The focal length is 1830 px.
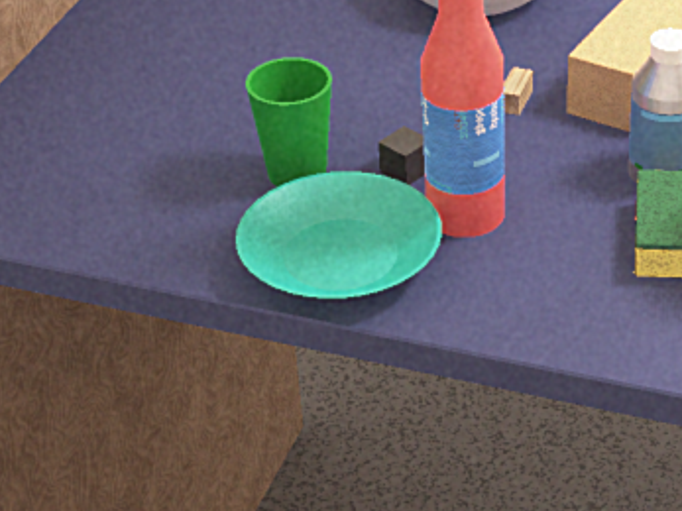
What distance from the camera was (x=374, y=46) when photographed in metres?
1.603

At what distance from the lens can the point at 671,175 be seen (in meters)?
1.375

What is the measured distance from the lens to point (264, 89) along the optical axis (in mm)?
1433

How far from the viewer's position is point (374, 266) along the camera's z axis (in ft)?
4.449

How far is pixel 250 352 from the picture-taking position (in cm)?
226.8

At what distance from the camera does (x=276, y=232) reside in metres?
1.386

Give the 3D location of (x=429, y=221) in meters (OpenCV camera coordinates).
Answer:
(0.066, -0.026, 1.367)

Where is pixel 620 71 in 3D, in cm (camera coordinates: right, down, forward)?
(22.2, -14.6, 144.9)

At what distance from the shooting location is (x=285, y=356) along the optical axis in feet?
7.844

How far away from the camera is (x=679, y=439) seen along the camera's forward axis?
2439 millimetres

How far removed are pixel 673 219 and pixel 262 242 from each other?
30.5 cm

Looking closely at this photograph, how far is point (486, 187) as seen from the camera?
135.9 centimetres

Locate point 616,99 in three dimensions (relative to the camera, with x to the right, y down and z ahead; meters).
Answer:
(0.221, -0.126, 1.467)
